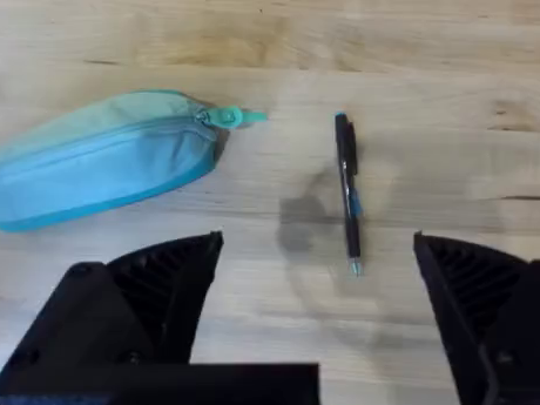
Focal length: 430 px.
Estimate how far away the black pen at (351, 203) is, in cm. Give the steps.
True span: about 14.6 cm
Edge pixels: (342, 112), (359, 273)
Span in pixels = sqrt((359 - 342)^2 + (273 - 112)^2) = 162 px
Distance = focal length * true span / span in pixels = 430 * 14.6 / 162 = 38.8 cm
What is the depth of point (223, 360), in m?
0.41
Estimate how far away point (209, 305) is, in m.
0.41
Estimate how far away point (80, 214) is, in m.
0.39
